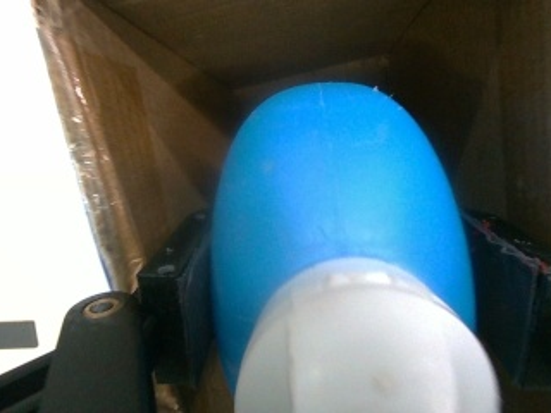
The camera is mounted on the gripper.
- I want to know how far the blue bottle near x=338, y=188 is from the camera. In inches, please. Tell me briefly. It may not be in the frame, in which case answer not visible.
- Approximately 2.8 inches.
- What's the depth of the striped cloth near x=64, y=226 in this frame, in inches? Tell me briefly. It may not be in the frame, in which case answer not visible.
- not visible
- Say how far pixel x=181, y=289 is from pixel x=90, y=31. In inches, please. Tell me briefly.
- 2.3 inches
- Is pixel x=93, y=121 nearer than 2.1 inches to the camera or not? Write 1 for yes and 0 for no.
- 0
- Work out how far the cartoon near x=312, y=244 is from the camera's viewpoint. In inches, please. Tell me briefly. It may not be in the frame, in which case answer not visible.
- not visible
